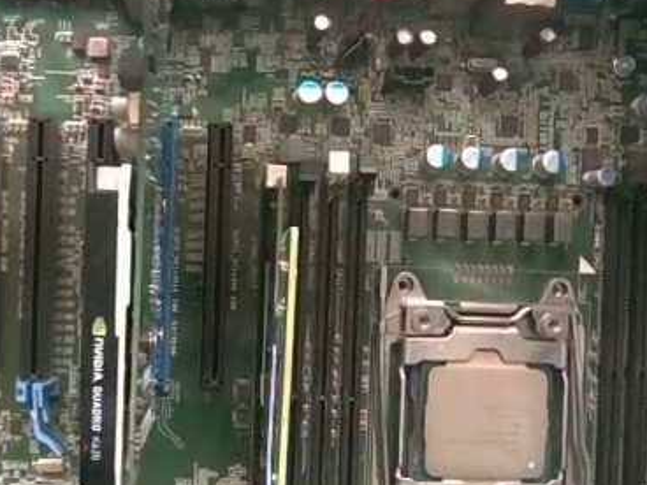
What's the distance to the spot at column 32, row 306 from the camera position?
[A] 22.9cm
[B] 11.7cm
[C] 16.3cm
A
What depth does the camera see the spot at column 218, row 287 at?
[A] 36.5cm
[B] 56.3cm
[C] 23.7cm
C
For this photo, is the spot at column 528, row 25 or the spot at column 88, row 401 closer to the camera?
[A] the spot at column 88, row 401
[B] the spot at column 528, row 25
A
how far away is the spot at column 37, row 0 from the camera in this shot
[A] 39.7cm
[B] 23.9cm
B
